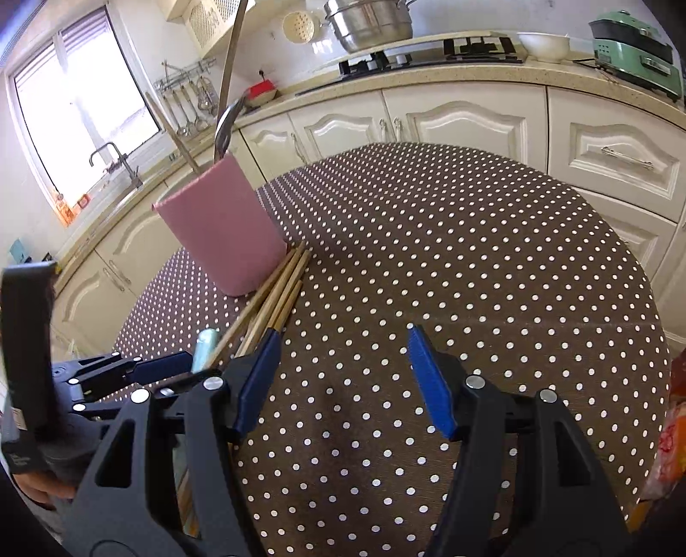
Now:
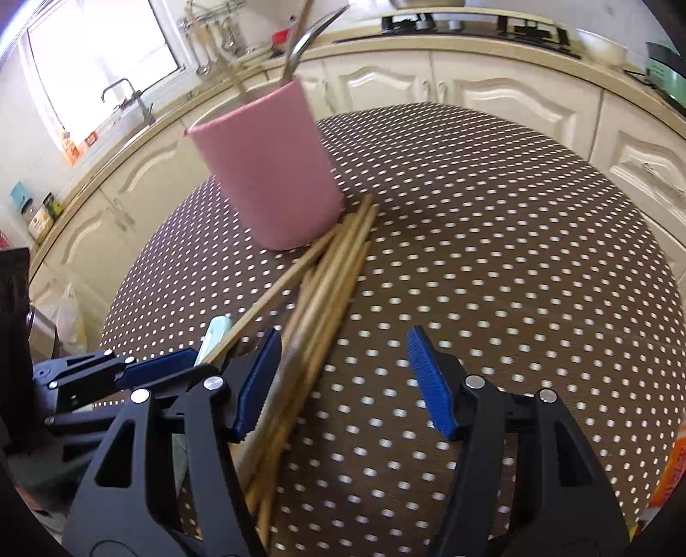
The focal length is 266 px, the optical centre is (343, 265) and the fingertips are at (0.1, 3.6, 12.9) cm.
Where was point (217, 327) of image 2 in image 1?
[203, 345]
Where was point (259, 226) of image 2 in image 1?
[218, 278]
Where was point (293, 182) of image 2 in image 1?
[235, 240]
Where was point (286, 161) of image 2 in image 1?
[226, 224]
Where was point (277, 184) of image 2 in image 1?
[223, 243]
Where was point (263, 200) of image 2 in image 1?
[218, 258]
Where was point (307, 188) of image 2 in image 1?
[247, 244]
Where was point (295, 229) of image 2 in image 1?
[244, 278]
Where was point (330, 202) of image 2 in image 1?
[268, 253]
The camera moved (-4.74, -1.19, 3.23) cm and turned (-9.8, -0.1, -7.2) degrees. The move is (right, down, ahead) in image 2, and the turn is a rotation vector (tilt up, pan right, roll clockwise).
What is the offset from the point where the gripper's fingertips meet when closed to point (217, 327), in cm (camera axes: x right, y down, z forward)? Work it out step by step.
Same point in image 1: (203, 345)
Lens distortion: too large to triangulate
Estimated depth ≈ 14.9 cm
Right of the camera ≈ -7.9 cm
Down from the camera ≈ 3.8 cm
Offset = (right, down, depth) - fingertips = (-7.9, 3.8, 14.9) - (0.1, 3.6, 12.9) = (-8.0, 0.2, 2.0) cm
Would closing now pinch that exact spot? no
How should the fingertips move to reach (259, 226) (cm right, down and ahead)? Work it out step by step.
Same point in image 1: (218, 278)
Lens distortion: too large to triangulate
Estimated depth ≈ 17.9 cm
Right of the camera ≈ -5.9 cm
Down from the camera ≈ -2.8 cm
Offset = (right, down, depth) - fingertips = (-5.9, -2.8, 17.9) - (0.1, 3.6, 12.9) = (-6.0, -6.4, 5.0) cm
Would closing now pinch that exact spot? no
